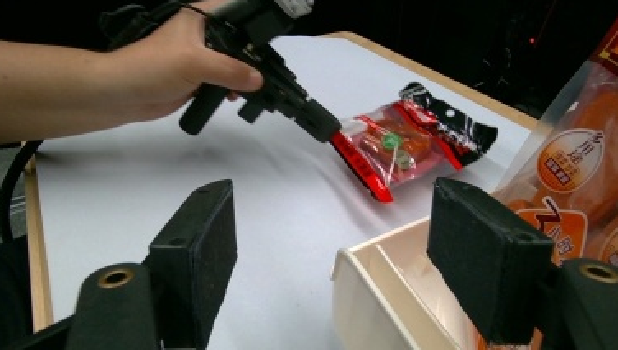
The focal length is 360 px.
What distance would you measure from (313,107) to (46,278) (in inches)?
9.77

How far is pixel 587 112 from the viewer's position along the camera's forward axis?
0.188 meters

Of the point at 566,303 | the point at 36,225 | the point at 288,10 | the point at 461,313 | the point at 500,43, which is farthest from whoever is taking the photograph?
the point at 500,43

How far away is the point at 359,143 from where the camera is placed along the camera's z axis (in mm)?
331

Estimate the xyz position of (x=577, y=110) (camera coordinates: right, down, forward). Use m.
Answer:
(0.144, -0.034, 0.193)

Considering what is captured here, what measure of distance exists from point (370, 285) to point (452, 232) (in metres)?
0.068

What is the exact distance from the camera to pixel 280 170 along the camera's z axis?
13.96 inches

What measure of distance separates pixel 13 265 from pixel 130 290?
38.0 cm

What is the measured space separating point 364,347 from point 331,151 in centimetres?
23.3

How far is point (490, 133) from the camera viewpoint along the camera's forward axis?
13.60 inches

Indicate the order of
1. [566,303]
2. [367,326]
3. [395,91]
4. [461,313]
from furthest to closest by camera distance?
[395,91], [461,313], [367,326], [566,303]

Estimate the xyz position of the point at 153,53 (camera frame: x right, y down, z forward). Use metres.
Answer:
(-0.120, -0.094, 0.273)

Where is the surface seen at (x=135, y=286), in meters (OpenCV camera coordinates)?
(-0.030, 0.019, 0.061)

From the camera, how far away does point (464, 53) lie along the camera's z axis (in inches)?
61.84

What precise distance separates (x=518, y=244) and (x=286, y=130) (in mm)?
354

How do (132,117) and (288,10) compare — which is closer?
(288,10)

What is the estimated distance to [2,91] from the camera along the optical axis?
0.277 m

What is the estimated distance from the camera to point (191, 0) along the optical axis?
0.290 metres

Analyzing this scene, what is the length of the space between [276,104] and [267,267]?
140 mm

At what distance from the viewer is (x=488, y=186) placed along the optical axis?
35.2 cm

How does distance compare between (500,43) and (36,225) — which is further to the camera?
(500,43)

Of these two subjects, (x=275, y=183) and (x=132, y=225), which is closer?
(x=132, y=225)

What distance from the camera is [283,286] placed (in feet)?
0.826
